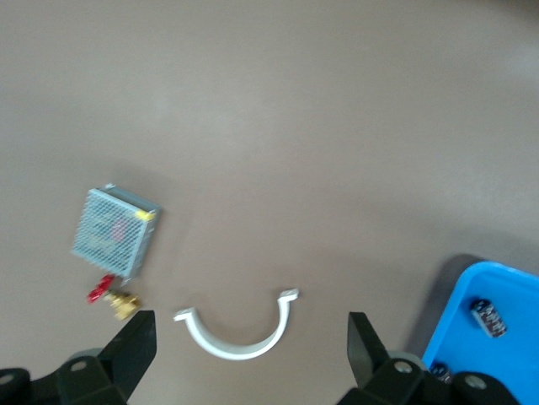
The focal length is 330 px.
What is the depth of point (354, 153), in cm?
47.4
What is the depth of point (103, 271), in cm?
54.9
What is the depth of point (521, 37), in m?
0.428
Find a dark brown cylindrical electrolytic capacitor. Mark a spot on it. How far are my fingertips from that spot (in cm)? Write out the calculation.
Where the fingertips would meet: pixel (251, 329), depth ≈ 16.4 cm
Dark brown cylindrical electrolytic capacitor: pixel (485, 314), depth ≈ 45.1 cm
Ahead = object depth - fingertip depth = 45.1 - 16.4 = 28.7 cm
Right of the fingertips ≈ 30.8 cm
Down from the fingertips ≈ 8.8 cm
Straight-line distance = √(ahead² + right² + down²) = √(28.7² + 30.8² + 8.8²) = 43.0 cm
